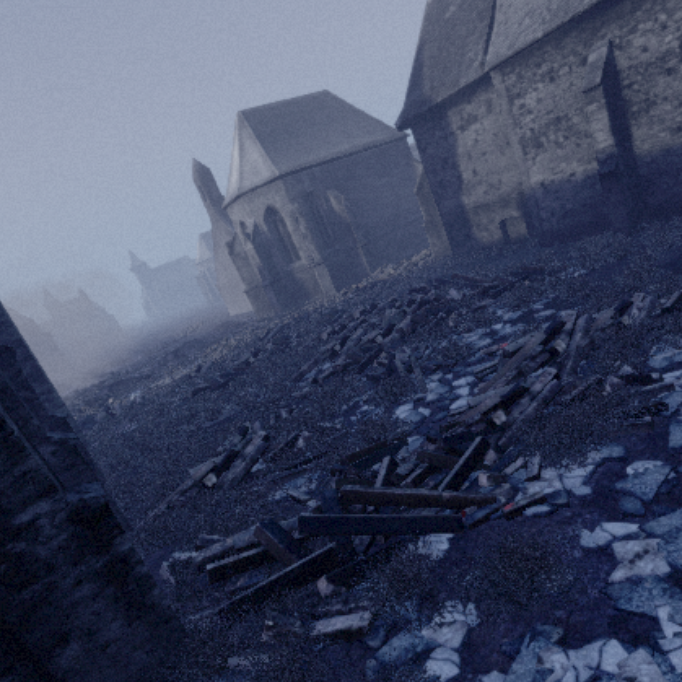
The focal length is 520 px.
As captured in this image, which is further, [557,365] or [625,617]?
[557,365]

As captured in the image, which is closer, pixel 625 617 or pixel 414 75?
pixel 625 617

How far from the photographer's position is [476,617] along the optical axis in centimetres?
447

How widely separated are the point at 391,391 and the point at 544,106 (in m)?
13.8

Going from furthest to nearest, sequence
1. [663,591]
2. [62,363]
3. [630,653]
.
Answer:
1. [62,363]
2. [663,591]
3. [630,653]

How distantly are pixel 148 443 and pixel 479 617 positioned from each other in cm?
1231

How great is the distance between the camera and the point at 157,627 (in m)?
5.32

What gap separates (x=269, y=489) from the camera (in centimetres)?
863

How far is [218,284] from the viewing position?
5308cm

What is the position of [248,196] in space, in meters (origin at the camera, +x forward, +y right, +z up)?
(32.36, -5.26, 8.38)

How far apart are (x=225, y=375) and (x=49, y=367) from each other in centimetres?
6292

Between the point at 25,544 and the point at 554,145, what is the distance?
64.8 feet

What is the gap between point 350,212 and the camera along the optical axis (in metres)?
32.7

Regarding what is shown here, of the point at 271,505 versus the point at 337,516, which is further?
the point at 271,505

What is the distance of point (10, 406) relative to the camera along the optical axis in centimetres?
854

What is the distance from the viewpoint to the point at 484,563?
4.80 metres

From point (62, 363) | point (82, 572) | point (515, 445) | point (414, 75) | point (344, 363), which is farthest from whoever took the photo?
point (62, 363)

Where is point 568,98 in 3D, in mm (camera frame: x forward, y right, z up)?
(17770, 7846, 8217)

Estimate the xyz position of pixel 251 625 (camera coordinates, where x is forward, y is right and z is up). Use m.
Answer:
(5.03, -0.86, -2.81)

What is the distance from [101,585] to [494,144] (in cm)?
2168

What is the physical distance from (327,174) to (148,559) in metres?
28.3

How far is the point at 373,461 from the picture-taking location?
7.72 metres

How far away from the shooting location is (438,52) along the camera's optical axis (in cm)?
2380
